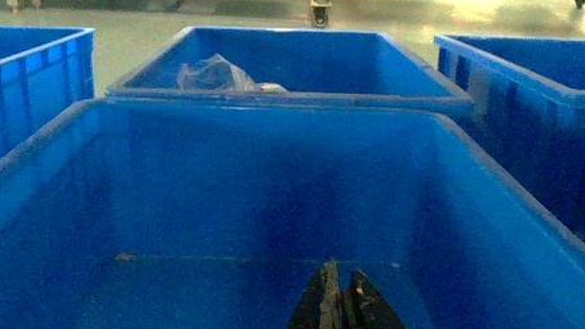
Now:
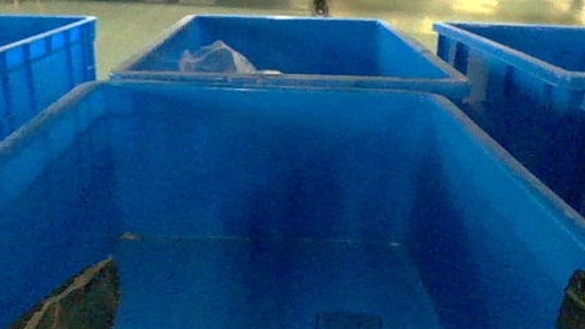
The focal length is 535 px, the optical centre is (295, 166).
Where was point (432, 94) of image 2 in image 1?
[434, 113]
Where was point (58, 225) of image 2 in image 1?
[50, 250]
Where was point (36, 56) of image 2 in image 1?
[32, 70]
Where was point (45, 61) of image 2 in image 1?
[41, 75]
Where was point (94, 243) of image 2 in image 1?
[88, 266]
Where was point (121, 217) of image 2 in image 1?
[116, 237]
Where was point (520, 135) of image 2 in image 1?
[523, 152]
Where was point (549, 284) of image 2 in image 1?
[560, 323]
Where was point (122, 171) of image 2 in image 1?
[117, 190]
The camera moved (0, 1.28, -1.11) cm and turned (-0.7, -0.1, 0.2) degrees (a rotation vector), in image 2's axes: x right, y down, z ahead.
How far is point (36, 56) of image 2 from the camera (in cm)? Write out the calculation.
Same point in image 1: (32, 70)
Lens distortion: small
Without the rotation = (32, 70) rotated by (0.7, 0.1, -0.2) degrees = (32, 64)
Disparity in y = 64 - 56 = 8 px, too small to triangulate
Depth ~ 71.5 cm
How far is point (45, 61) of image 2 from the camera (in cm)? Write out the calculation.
Same point in image 1: (41, 75)
Lens distortion: small
Without the rotation = (41, 75) rotated by (0.7, 0.1, -0.2) degrees = (41, 69)
Disparity in y = 69 - 61 = 8 px, too small to triangulate
Depth ~ 74.6 cm
